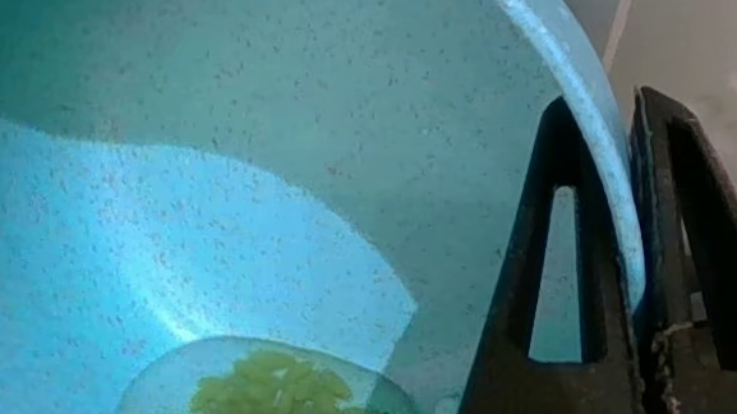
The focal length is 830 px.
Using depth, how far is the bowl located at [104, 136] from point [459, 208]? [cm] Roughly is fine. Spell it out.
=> Seven centimetres
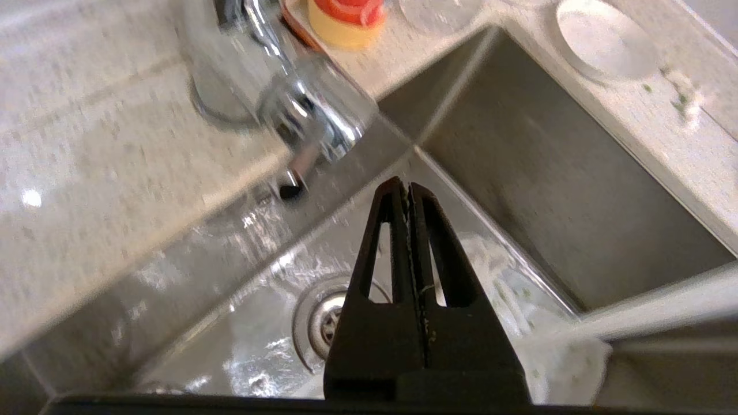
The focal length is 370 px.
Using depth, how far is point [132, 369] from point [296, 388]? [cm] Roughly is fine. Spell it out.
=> Fifteen centimetres
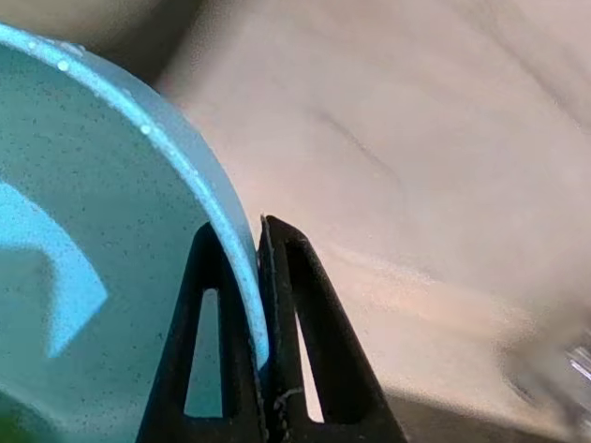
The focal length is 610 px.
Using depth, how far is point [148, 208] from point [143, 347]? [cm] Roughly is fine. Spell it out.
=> Four centimetres
